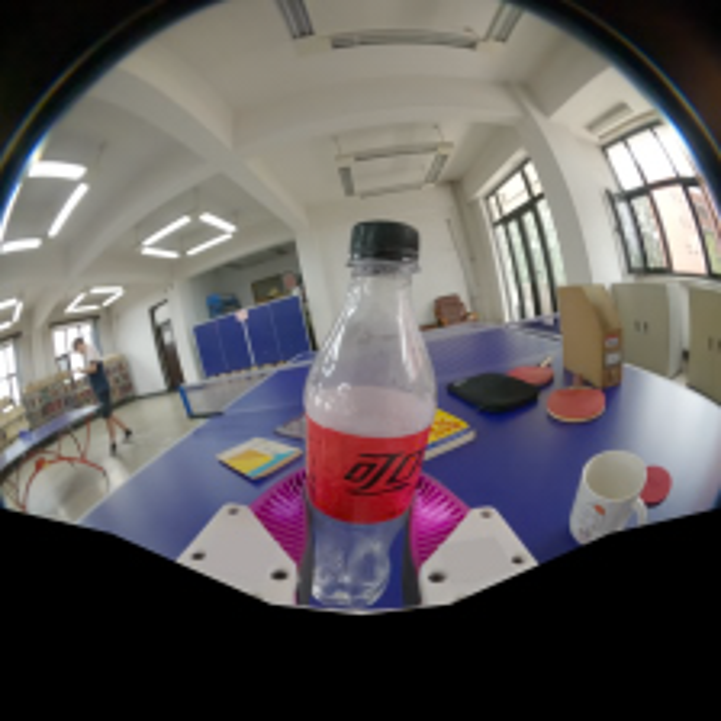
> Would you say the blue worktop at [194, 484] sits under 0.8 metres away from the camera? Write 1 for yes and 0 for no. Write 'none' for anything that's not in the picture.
1
